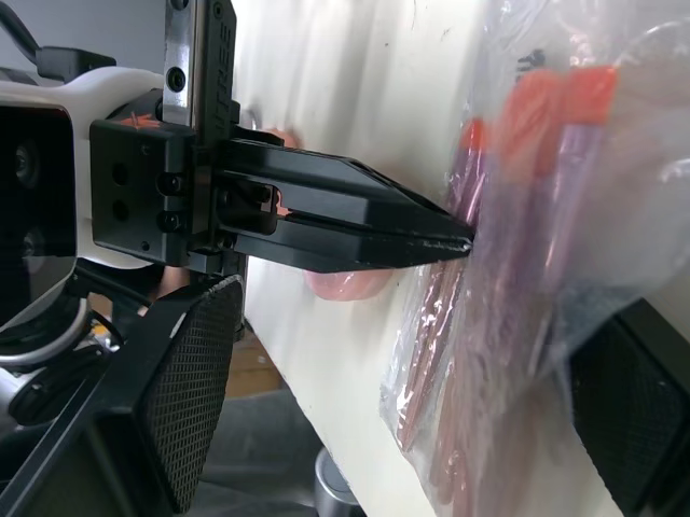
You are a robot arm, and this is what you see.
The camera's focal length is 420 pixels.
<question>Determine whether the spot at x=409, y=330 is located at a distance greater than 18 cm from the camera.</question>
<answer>No</answer>
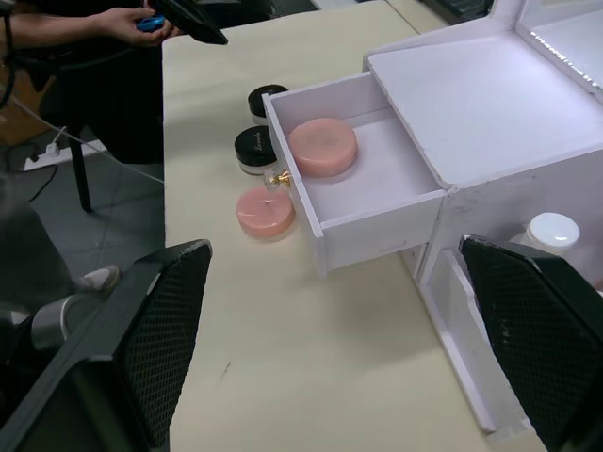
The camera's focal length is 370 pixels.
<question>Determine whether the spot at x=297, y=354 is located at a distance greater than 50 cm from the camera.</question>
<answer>No</answer>
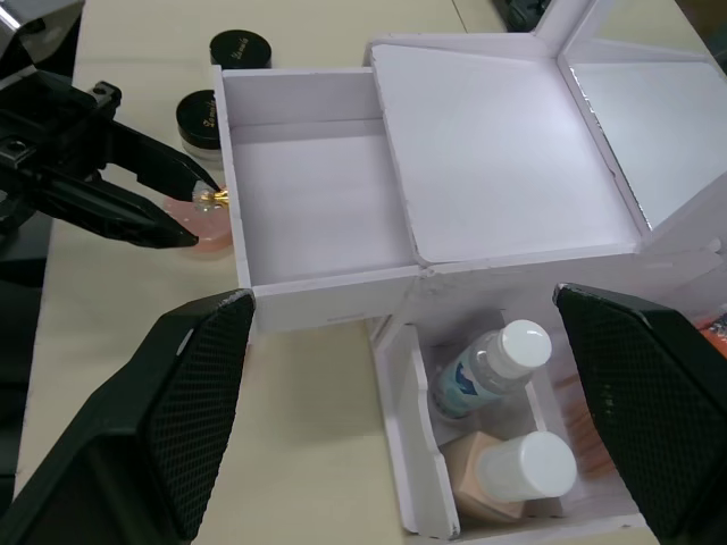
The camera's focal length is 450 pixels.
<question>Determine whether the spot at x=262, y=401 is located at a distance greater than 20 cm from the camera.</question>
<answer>Yes</answer>
